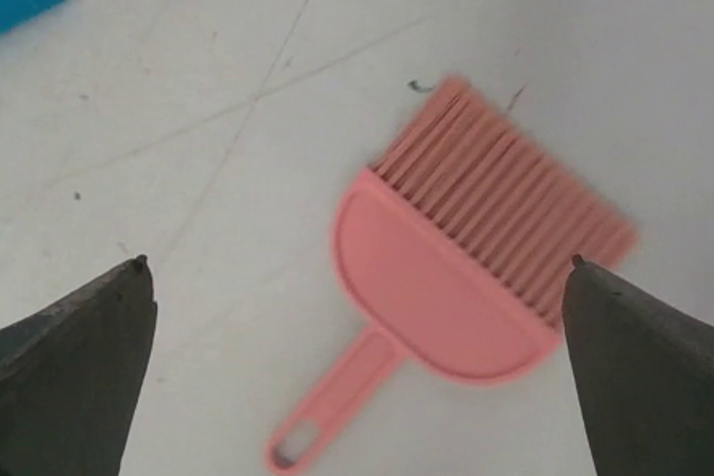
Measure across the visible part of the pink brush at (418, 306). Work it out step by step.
Real size ≈ 19.2 cm
Endpoints: (277, 473), (546, 156)
Apparent size = √((546 - 277)² + (473 - 156)²) = 416 px
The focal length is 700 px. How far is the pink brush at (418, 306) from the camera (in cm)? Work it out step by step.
Distance = focal length × real size / apparent size = 700 × 19.2 / 416 = 32.3 cm
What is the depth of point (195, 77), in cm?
33.5
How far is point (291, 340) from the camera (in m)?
0.322
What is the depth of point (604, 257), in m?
0.326
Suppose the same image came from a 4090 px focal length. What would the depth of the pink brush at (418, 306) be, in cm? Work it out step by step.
Distance = focal length × real size / apparent size = 4090 × 19.2 / 416 = 188.8 cm
